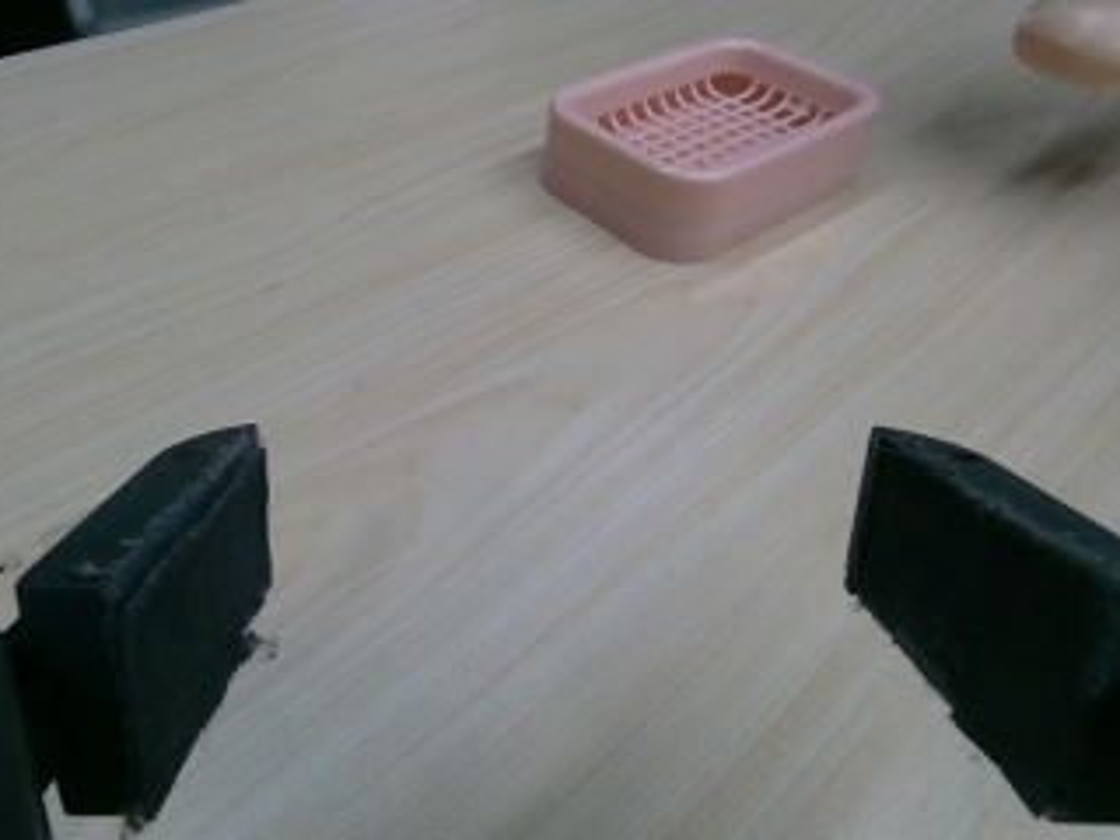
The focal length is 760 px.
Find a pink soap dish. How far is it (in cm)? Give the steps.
Pixel: (708, 141)
Edge pixels: (559, 196), (877, 99)
Apparent span = √((877 − 559)² + (196 − 99)²) = 332 px
Actual span ≈ 13.1 cm
Depth = focal length × actual span / apparent span = 760 × 13.1 / 332 = 30.0 cm
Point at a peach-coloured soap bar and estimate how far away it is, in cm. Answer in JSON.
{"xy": [1107, 43], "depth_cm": 26.1}
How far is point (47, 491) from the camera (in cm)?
20.2
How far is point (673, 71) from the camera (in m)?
0.322
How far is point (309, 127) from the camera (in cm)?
33.8
